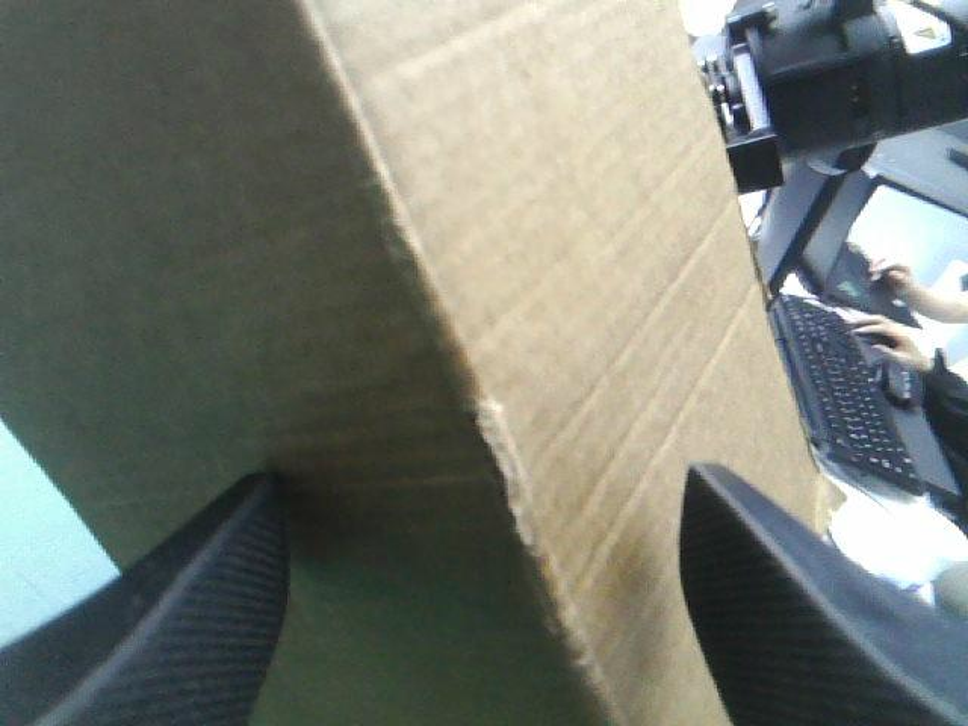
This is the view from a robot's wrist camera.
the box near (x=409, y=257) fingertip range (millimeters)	52
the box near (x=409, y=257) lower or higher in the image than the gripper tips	higher
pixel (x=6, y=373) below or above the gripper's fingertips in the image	above
